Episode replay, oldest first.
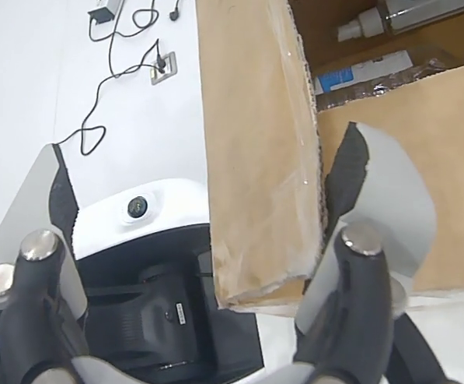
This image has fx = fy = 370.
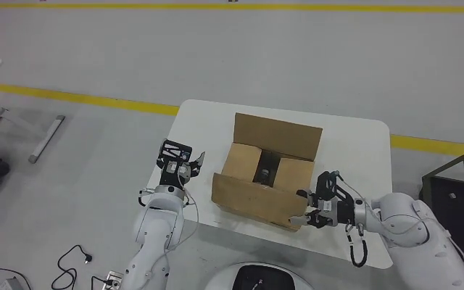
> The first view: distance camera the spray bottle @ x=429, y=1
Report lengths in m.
Around 0.320 meters
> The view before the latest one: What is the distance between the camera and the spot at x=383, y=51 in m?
Around 0.366 meters
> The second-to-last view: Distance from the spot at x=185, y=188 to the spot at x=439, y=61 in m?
Around 0.494 meters
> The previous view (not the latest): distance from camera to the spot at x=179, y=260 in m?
Around 0.783 meters
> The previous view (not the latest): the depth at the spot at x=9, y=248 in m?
Around 0.086 meters
